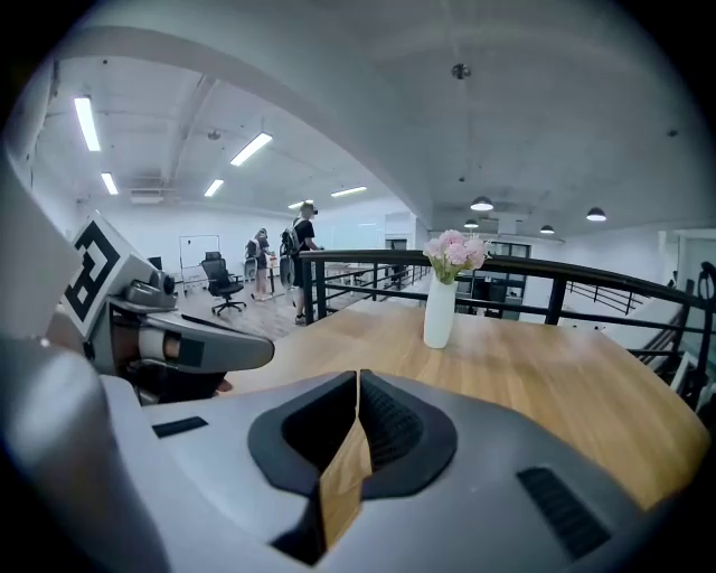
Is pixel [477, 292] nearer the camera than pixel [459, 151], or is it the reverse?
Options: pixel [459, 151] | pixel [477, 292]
pixel [459, 151]
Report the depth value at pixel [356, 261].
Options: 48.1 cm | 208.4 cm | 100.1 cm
100.1 cm
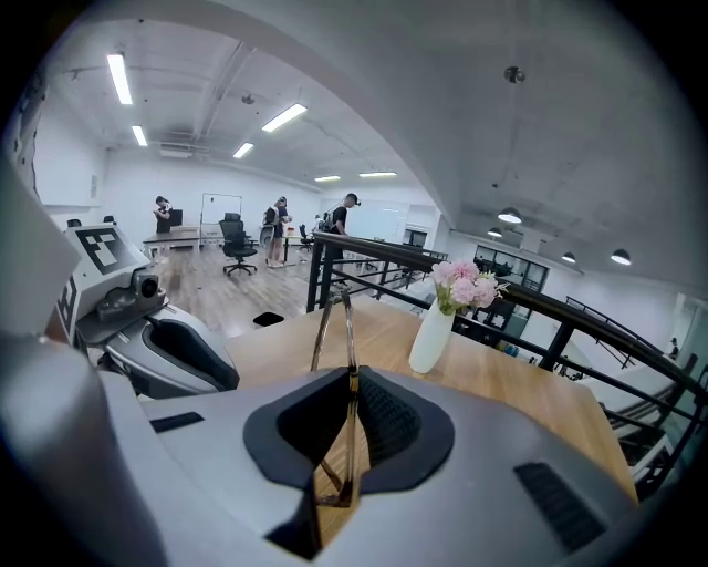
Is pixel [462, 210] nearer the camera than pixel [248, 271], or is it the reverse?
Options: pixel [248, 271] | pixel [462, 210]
pixel [248, 271]
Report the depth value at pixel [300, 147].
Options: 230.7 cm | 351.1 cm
351.1 cm
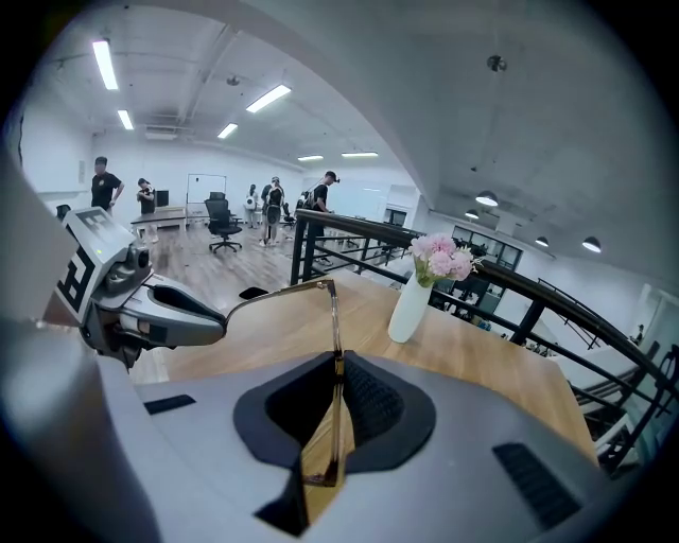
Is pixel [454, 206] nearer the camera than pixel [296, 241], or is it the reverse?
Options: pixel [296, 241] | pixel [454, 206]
pixel [296, 241]
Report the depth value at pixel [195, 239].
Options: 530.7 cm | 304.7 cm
304.7 cm
